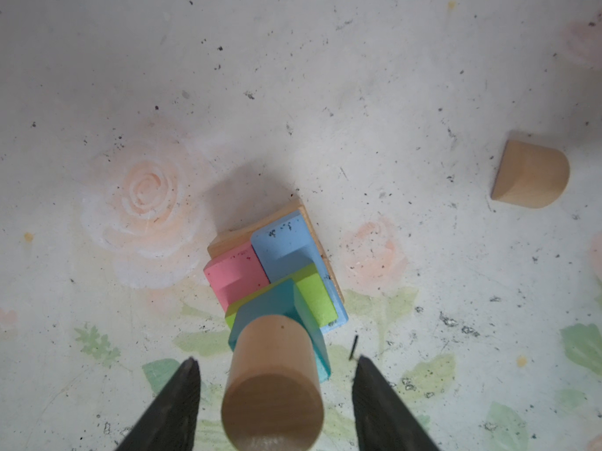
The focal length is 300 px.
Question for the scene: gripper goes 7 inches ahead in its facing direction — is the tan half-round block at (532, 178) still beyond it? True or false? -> False
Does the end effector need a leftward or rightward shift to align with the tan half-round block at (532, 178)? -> That's right.
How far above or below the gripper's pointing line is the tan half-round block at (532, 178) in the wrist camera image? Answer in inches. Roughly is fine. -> Should be 1 inch up.
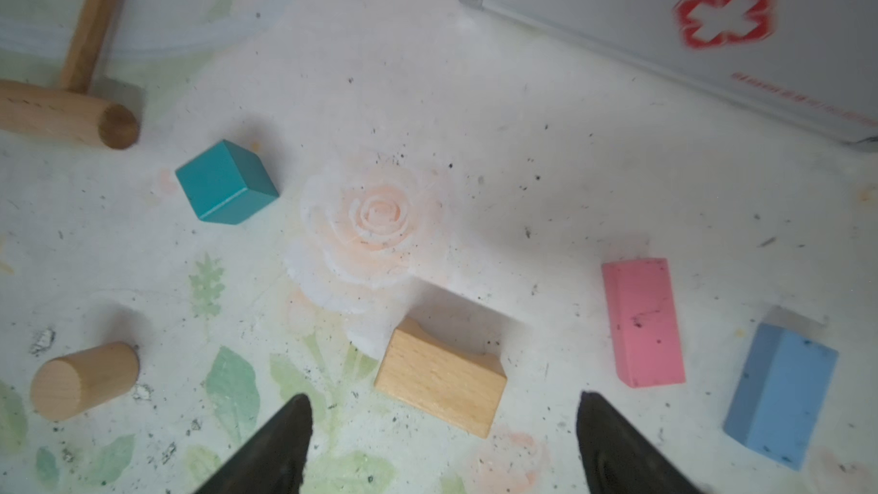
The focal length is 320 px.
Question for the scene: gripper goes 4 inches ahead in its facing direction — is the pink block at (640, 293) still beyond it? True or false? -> False
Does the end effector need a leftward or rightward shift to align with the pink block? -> That's right.
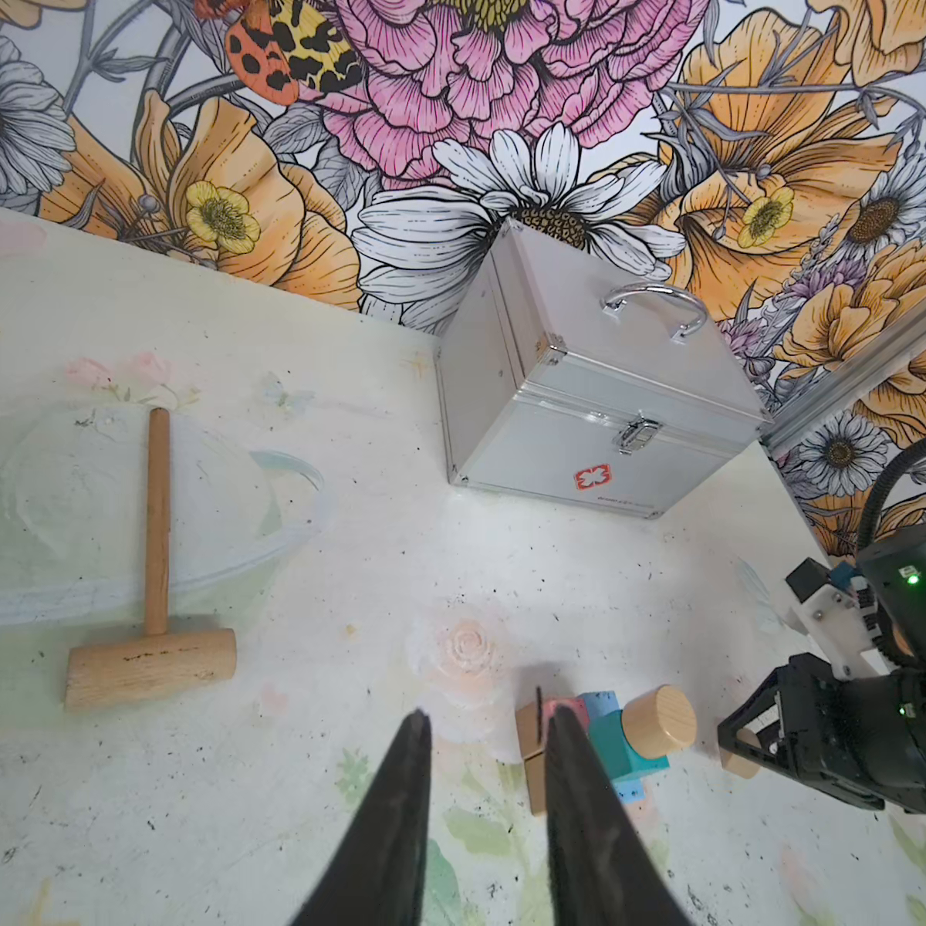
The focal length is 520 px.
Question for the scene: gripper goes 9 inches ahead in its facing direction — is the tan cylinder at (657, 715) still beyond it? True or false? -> False
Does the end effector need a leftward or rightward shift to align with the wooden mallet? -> That's left.
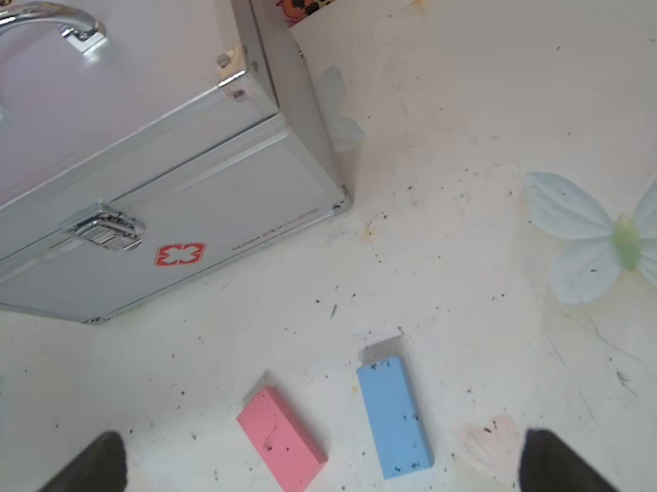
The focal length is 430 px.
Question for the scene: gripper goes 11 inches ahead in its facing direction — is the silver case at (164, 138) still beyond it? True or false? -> False
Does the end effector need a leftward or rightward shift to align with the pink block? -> That's left.
